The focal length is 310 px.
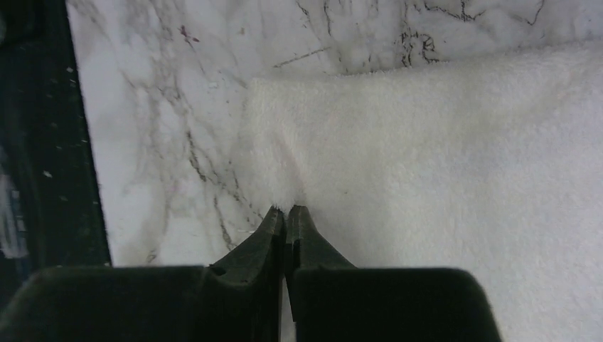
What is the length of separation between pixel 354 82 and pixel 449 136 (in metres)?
0.053

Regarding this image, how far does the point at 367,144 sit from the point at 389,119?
0.052 feet

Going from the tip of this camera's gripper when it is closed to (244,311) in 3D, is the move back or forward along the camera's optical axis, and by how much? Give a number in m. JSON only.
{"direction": "back", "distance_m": 0.099}

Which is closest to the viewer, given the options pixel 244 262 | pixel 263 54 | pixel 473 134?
pixel 244 262

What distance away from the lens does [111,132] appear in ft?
0.611

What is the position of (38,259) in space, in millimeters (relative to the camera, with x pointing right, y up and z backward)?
(-173, -56, -198)

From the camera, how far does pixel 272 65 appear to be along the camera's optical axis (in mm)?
167

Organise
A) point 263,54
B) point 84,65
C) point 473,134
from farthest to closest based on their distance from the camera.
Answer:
point 84,65, point 263,54, point 473,134

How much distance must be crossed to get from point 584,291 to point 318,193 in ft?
0.421

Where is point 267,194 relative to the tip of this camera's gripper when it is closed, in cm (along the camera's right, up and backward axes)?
(-1.3, 0.6, -2.1)

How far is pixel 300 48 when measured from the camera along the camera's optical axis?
0.164 meters

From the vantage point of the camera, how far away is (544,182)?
13.9 cm

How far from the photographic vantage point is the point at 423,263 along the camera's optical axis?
0.152 metres

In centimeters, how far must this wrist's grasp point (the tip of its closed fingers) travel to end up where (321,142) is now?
3.9

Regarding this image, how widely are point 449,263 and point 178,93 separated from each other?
0.171m

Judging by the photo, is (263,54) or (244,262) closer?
(244,262)

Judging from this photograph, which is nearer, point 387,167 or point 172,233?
point 387,167

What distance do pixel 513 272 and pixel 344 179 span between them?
0.090 meters

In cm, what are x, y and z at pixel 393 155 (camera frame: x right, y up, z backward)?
(4.4, 0.9, -15.2)

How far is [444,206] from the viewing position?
0.149m

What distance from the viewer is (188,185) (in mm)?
178

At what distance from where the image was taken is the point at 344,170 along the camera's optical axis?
159mm

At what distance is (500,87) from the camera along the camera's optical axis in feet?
0.459

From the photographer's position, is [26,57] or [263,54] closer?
[263,54]

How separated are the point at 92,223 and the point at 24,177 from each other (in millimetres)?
57

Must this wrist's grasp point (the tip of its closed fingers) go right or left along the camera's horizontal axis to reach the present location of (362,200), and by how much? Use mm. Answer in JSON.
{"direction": "right", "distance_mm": 37}

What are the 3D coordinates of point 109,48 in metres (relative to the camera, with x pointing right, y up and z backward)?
(-0.117, 0.075, -0.184)
